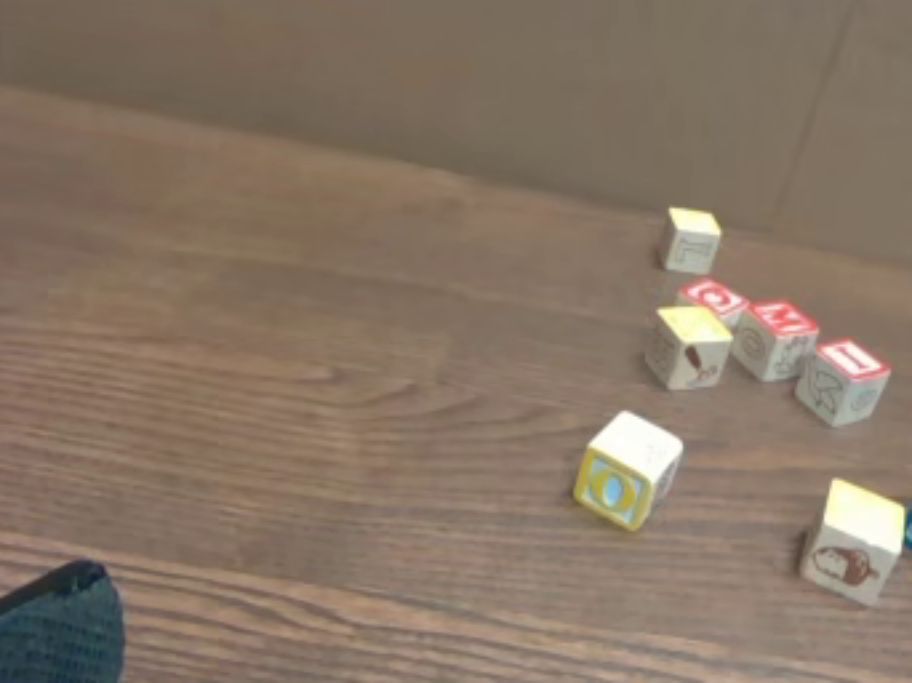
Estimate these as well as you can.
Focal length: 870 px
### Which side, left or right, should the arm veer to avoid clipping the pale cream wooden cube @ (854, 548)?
left

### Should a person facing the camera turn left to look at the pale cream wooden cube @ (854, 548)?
yes

